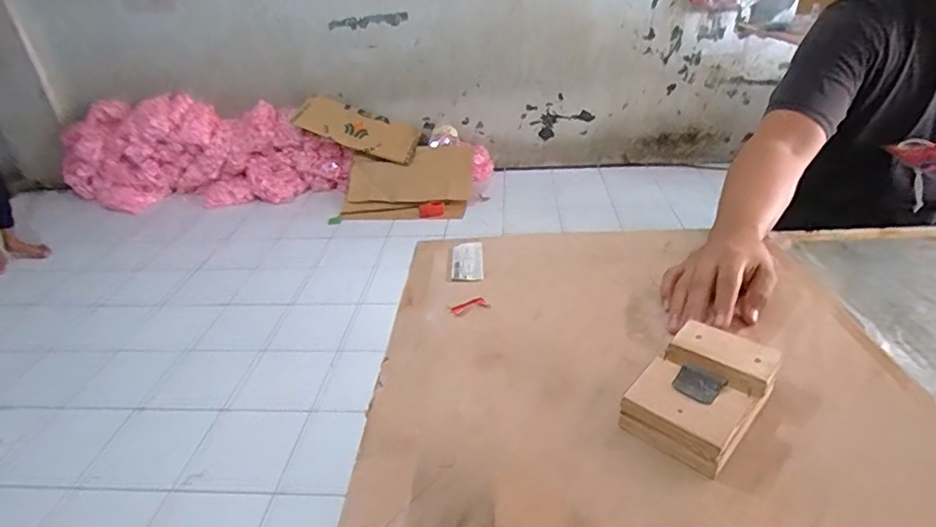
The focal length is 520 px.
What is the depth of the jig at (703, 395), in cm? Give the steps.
Edge pixels: (732, 333), (664, 453)
Physical span: about 11.0 cm
Apparent span = sqrt((732 - 664)^2 + (453 - 333)^2) = 138 px
Distance from the camera = focal length * physical span / apparent span = 520 * 11.0 / 138 = 41.4 cm
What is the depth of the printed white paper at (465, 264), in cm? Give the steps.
Edge pixels: (467, 242), (467, 281)
Physical span: about 5.0 cm
Apparent span = 281 - 242 = 39 px
Distance from the camera = focal length * physical span / apparent span = 520 * 5.0 / 39 = 66.7 cm
